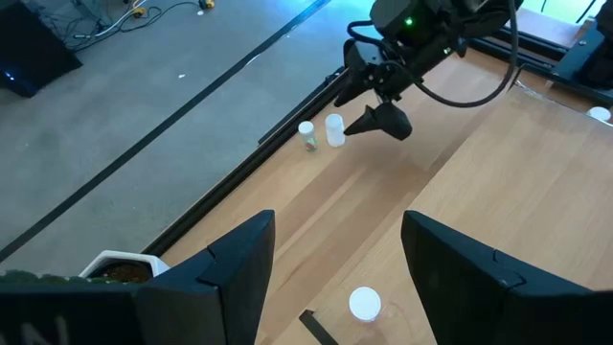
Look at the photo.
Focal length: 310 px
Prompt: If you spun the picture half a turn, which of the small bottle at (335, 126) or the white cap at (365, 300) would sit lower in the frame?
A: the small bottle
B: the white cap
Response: A

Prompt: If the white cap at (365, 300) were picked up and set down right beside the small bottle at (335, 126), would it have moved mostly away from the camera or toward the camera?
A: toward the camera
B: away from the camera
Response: B

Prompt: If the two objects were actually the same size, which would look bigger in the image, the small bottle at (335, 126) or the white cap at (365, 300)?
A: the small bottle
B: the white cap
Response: B

